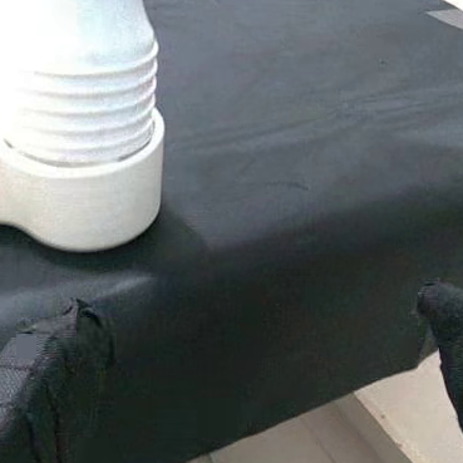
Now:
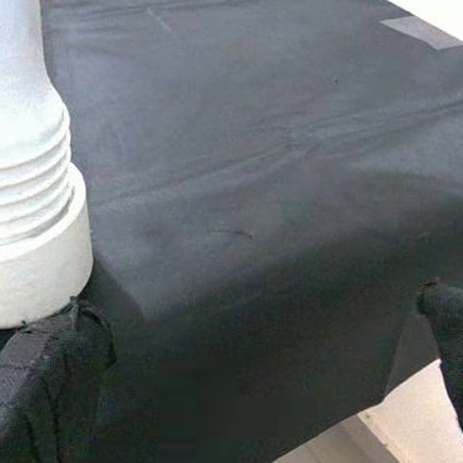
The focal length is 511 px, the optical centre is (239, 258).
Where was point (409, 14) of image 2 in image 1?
[453, 7]
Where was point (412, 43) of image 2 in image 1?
[455, 33]
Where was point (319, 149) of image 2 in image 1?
[368, 120]
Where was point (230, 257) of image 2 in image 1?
[287, 206]
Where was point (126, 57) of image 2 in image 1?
[182, 30]
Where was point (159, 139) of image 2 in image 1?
[217, 102]
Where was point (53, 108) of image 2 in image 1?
[147, 37]
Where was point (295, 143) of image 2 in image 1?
[345, 113]
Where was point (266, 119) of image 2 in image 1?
[317, 91]
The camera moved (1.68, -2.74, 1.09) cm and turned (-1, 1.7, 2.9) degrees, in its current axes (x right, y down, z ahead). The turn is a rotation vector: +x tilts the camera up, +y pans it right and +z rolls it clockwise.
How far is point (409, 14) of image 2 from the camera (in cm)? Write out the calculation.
Same point in image 1: (453, 7)
Lens distortion: small
Corrected for the turn = (453, 7) rotated by (1, -1.7, -2.9) degrees = (424, -11)
Shift in y = -11 - 14 = -25 px
Pixels from centre = -11 - 258 = -269 px
Depth = (focal length · move down - pixels from centre · move ahead) / shift = (511 · (-2.74) - (-269) · 1.09) / (-25) = (-1400.14 - (-293.21)) / (-25) = -1106.93 / (-25) = 44.3 cm
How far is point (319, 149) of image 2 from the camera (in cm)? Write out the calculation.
Same point in image 1: (368, 120)
Lens distortion: small
Corrected for the turn = (368, 120) rotated by (1, -1.7, -2.9) degrees = (345, 105)
Shift in y = 105 - 149 = -44 px
Pixels from centre = 105 - 258 = -153 px
Depth = (focal length · move down - pixels from centre · move ahead) / shift = (511 · (-2.74) - (-153) · 1.09) / (-44) = (-1400.14 - (-166.77)) / (-44) = -1233.37 / (-44) = 28.0 cm
